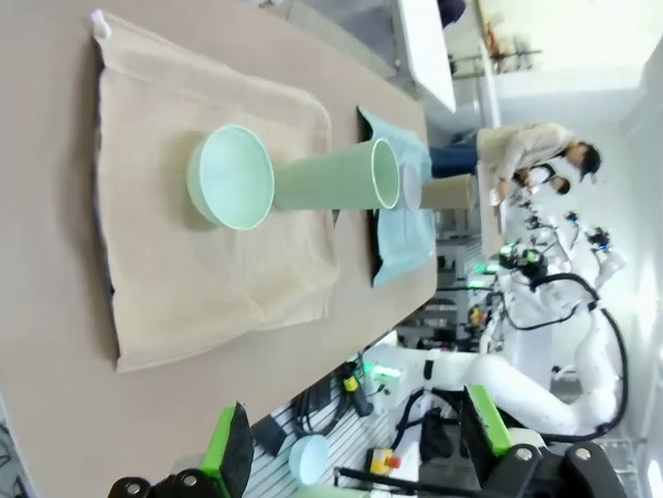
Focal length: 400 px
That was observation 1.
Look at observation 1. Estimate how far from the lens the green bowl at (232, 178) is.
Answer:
0.460 metres
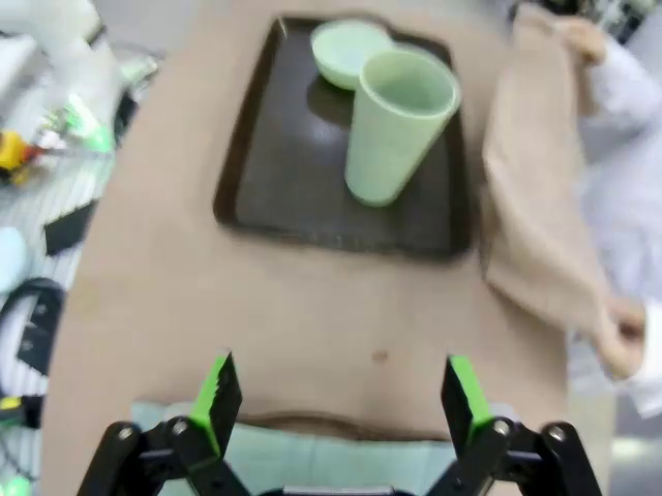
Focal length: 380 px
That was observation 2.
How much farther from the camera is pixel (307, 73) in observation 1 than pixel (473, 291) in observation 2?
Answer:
0.360 metres
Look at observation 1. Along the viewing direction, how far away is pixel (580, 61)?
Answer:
3.540 metres
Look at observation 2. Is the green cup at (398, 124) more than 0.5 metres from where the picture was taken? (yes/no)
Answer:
no
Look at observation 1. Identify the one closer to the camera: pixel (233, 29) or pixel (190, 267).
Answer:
pixel (190, 267)
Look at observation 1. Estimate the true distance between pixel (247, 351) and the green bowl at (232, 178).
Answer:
0.272 metres
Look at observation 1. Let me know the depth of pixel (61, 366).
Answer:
0.300 metres
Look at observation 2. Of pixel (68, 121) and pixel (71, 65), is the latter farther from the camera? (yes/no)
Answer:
no
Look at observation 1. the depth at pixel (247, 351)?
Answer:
0.587 metres
